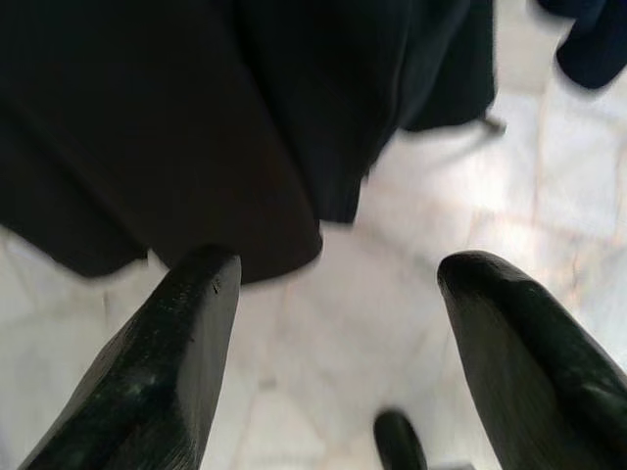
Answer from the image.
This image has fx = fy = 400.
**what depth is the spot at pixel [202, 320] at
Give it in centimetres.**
6.7 cm

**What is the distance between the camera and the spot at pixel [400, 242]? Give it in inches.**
29.9 in

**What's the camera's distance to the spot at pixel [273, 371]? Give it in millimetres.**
721 mm

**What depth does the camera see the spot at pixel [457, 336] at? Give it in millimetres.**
96 mm

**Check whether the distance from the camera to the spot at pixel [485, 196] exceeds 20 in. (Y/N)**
Y

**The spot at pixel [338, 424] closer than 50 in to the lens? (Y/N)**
Y

